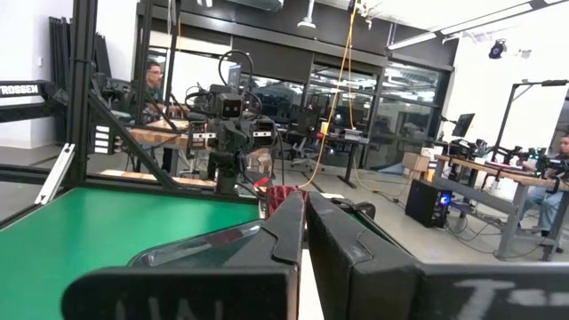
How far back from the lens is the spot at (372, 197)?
3.57 meters
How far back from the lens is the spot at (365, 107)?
4.61 meters
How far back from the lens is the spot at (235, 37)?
3.86 meters
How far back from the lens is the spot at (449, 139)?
3.62 meters
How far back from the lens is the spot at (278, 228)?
0.07 meters
